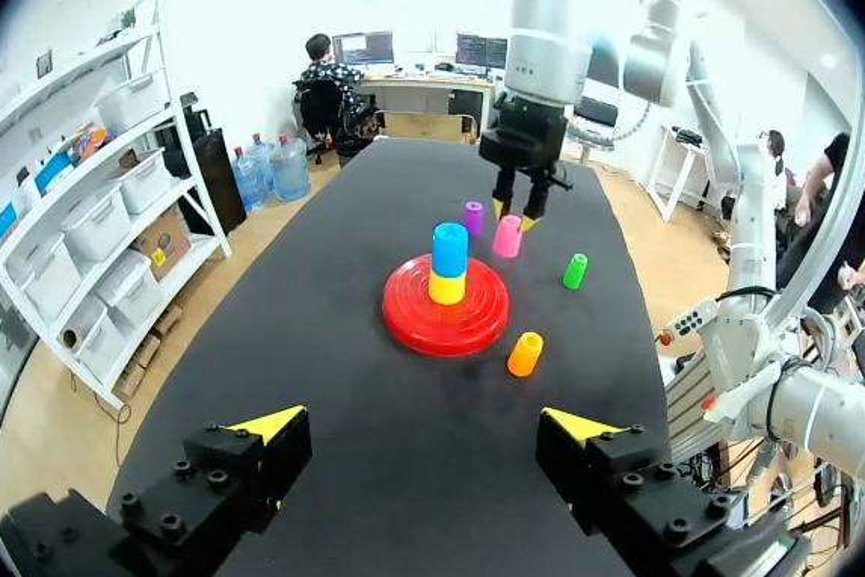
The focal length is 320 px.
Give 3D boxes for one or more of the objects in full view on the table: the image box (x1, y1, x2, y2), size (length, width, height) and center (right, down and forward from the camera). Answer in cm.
orange cup: [507, 332, 543, 378]; [2.9, 2.9, 5.1]; [10.7, 7.9, 35.1] cm

